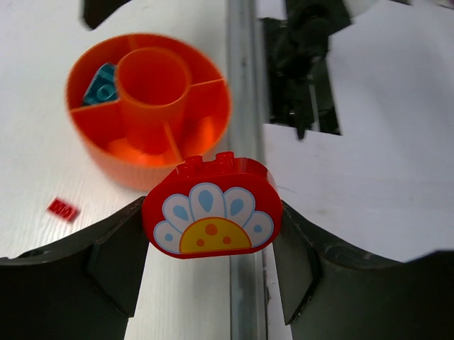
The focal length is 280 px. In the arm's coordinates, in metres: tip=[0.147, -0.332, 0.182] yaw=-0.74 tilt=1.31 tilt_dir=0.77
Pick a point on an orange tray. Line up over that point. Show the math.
Orange tray: pixel (169, 115)
Going straight down, the gripper lands at: (211, 203)
Offset right in the image ≈ -0.027 m
Offset up in the image ≈ 0.099 m
Image right, in the arm's axes = (cos(yaw), sin(yaw)) = (cos(-0.74), sin(-0.74)) = (0.738, -0.674)
Image up, in the arm's axes = (-sin(yaw), cos(yaw)) = (0.674, 0.738)
Move = offset right × image right + offset up × image up = -0.027 × (0.738, -0.674) + 0.099 × (0.674, 0.738) = (0.047, 0.091) m
Goal = tip + move = (0.147, -0.332) + (0.047, 0.091) = (0.194, -0.241) m
Length of the move = √(0.047² + 0.091²) = 0.102 m
Lined up before moving (within 0.02 m)? 0.102 ≥ 0.02, so no
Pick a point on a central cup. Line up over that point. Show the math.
Central cup: pixel (153, 81)
Going straight down, the gripper lands at: (211, 203)
Offset right in the image ≈ -0.046 m
Offset up in the image ≈ 0.148 m
Image right, in the arm's axes = (cos(yaw), sin(yaw)) = (cos(-0.74), sin(-0.74)) = (0.738, -0.674)
Image up, in the arm's axes = (-sin(yaw), cos(yaw)) = (0.674, 0.738)
Move = offset right × image right + offset up × image up = -0.046 × (0.738, -0.674) + 0.148 × (0.674, 0.738) = (0.066, 0.140) m
Goal = tip + move = (0.147, -0.332) + (0.066, 0.140) = (0.213, -0.192) m
Length of the move = √(0.066² + 0.140²) = 0.155 m
Lined up before moving (within 0.02 m)? 0.155 ≥ 0.02, so no
